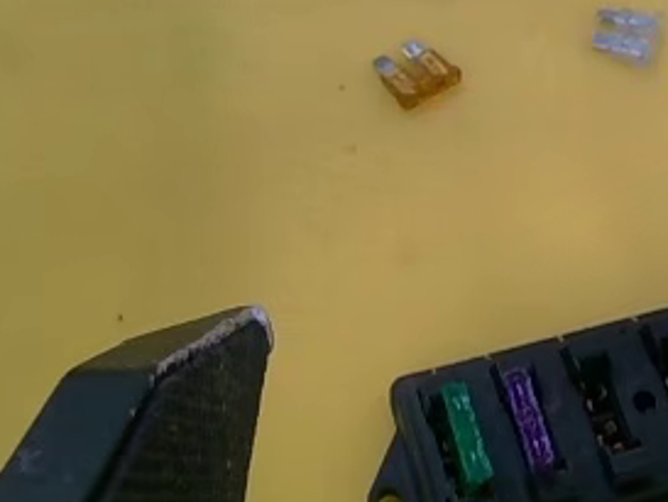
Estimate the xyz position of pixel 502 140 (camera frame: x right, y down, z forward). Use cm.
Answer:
(4.4, -2.8, 24.3)

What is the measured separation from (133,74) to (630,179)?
0.132 meters

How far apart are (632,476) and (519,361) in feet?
0.104

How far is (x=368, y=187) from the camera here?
239mm

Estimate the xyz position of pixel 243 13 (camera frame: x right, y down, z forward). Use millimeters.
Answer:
(-24, -65, 267)

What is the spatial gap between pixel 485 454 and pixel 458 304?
52 millimetres

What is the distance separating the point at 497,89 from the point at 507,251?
1.92 inches

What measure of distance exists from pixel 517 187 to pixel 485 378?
2.58 inches

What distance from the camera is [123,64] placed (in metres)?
0.261

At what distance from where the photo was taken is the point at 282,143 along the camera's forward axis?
9.72 inches

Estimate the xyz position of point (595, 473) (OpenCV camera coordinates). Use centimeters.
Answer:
(4.9, 4.2, 17.4)

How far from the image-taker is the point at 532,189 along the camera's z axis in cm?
23.6

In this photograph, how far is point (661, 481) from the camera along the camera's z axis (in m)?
0.171

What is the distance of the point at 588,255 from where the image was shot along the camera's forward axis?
8.89 inches

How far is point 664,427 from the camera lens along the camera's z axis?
0.578ft

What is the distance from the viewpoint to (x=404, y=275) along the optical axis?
0.744ft

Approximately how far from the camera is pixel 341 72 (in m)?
0.256
